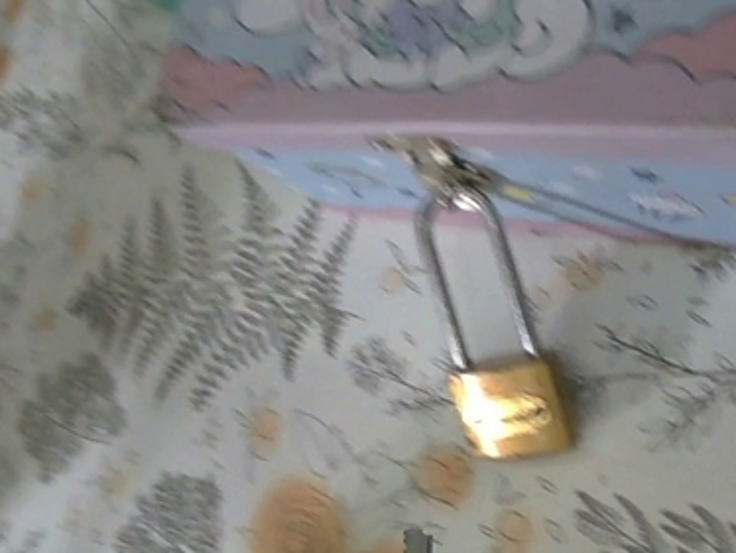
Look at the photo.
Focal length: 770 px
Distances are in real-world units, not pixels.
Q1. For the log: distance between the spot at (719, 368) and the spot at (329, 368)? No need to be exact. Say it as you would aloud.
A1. twelve centimetres

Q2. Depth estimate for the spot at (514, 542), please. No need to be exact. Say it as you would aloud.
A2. twenty centimetres

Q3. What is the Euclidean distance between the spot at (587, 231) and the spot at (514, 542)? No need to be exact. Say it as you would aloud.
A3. nine centimetres

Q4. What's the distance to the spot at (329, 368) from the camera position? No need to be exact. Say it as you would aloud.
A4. twenty-six centimetres

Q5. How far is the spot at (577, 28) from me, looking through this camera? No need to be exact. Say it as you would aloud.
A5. fifteen centimetres

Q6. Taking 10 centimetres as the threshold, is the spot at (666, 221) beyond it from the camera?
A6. yep

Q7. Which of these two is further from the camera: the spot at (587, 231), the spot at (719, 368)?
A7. the spot at (587, 231)

